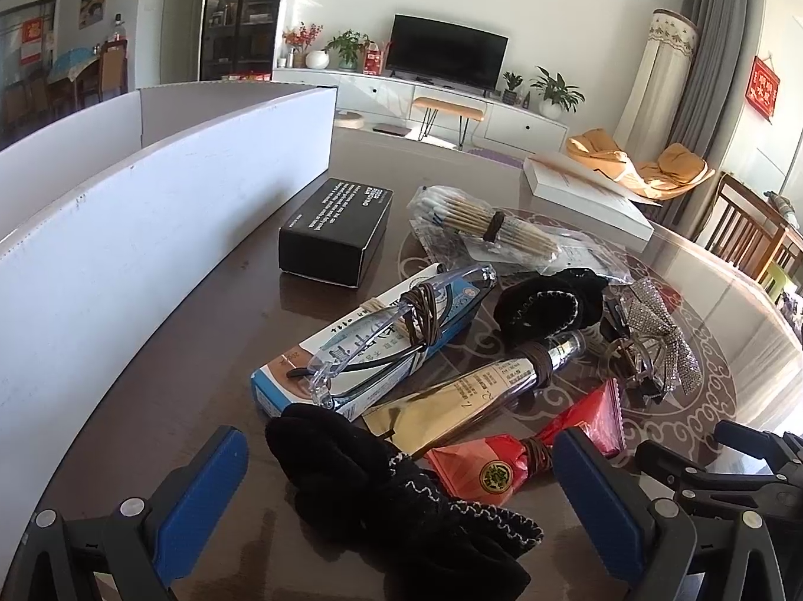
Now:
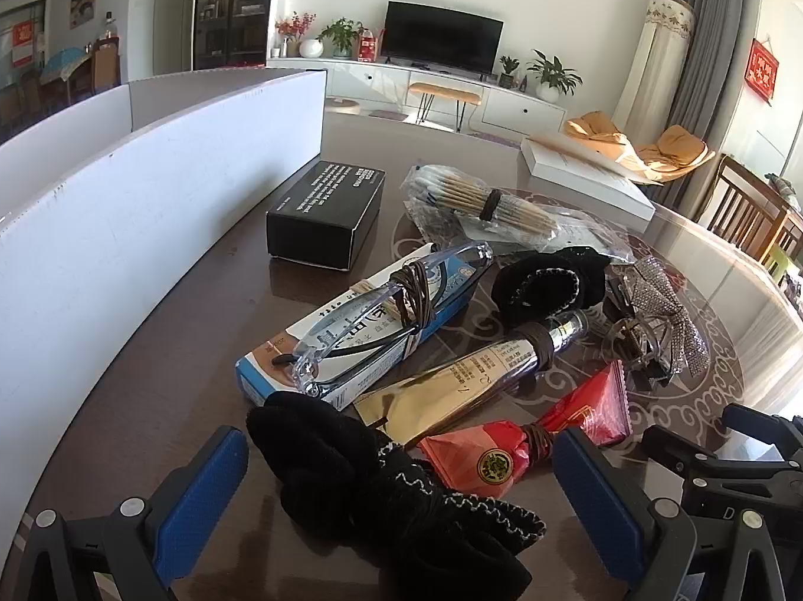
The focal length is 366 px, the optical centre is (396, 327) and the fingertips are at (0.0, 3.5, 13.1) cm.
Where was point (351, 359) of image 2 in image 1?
[362, 374]
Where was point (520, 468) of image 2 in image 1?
[519, 478]
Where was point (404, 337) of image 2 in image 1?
[412, 354]
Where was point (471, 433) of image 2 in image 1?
[474, 446]
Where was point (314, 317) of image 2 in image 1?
[326, 333]
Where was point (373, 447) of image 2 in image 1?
[385, 456]
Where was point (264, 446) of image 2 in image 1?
[280, 453]
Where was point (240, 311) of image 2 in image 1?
[251, 324]
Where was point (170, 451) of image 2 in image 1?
[183, 456]
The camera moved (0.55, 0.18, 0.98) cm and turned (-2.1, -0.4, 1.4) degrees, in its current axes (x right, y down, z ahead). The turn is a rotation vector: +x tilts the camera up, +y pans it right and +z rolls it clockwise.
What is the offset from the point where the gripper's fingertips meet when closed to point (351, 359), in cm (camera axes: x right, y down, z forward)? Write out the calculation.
Match in image 1: (362, 374)
Lens distortion: small
Without the rotation = (362, 374) rotated by (2.1, 0.4, -1.4) degrees = (366, 361)
Parallax in x = 366 - 351 = 15 px
Pixels from centre = 366 - 396 = -30 px
Depth = (focal length × move right - pixels from centre × move ahead) / parallax = (366 × 0.55 - (-30) × 0.98) / 15 = (201.3 - (-29.4)) / 15 = 230.7 / 15 = 15.4 cm
Right of the camera = (x - centre x) × depth / focal length = (351 - 396) × 15.4 / 366 = -1.9 cm
Down from the camera = (y - centre y) × depth / focal length = (359 - 327) × 15.4 / 366 = 1.3 cm
Offset = (right, down, depth) - fingertips = (-1.9, 1.3, 15.4) - (0.0, 3.5, 13.1) = (-1.9, -2.2, 2.3) cm
Would the fingertips close on that exact spot? no
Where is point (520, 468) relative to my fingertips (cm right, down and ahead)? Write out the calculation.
Match in image 1: (519, 478)
Lens distortion: too large to triangulate
Estimated depth ≈ 13.2 cm
Right of the camera ≈ 4.9 cm
Down from the camera ≈ 5.6 cm
Offset = (right, down, depth) - fingertips = (4.9, 5.6, 13.2) - (0.0, 3.5, 13.1) = (4.9, 2.1, 0.1) cm
Would the fingertips close on that exact spot? no
